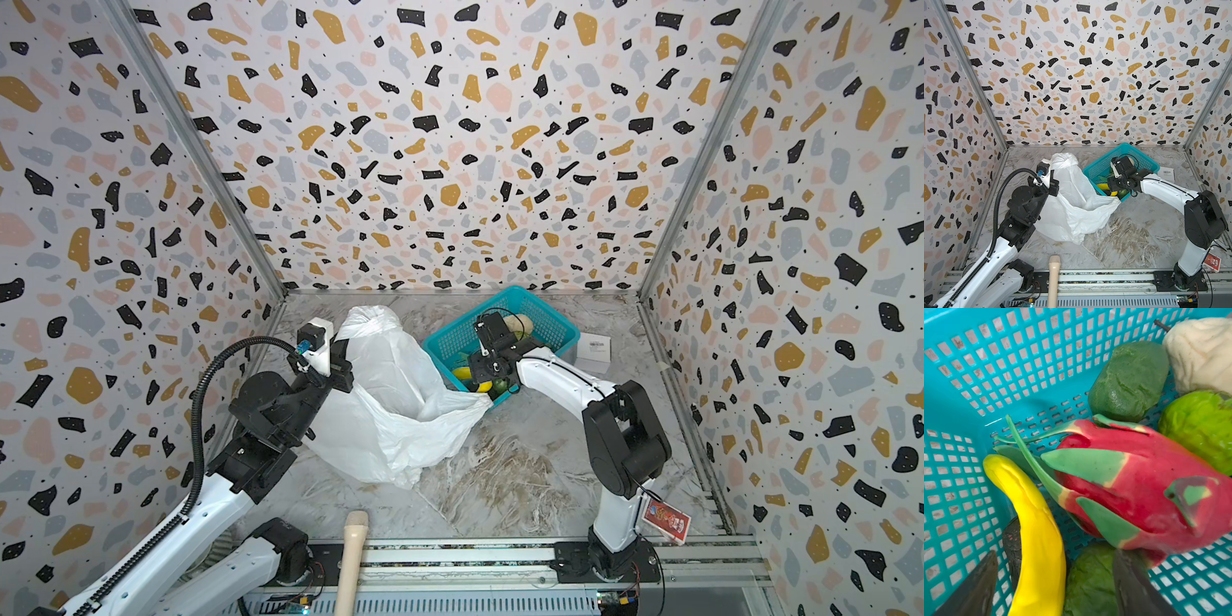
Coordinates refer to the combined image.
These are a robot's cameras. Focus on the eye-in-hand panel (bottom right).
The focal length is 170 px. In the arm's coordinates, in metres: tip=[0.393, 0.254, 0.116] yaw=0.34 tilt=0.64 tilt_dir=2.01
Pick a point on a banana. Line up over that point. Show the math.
Banana: at (1034, 534)
Going straight down, the gripper lands at: (1056, 543)
Offset right in the image ≈ -0.016 m
Offset up in the image ≈ 0.006 m
Image right, in the arm's axes = (cos(yaw), sin(yaw)) = (cos(0.34), sin(0.34)) = (0.943, 0.333)
Image up, in the arm's axes = (-sin(yaw), cos(yaw)) = (-0.333, 0.943)
Move = offset right × image right + offset up × image up = -0.016 × (0.943, 0.333) + 0.006 × (-0.333, 0.943) = (-0.017, 0.000) m
New position = tip + move = (0.393, 0.254) + (-0.017, 0.000) = (0.376, 0.254) m
Length of the move = √((-0.017)² + 0.000²) = 0.017 m
Lined up before the move (within 0.02 m)? 0.017 < 0.02, so yes
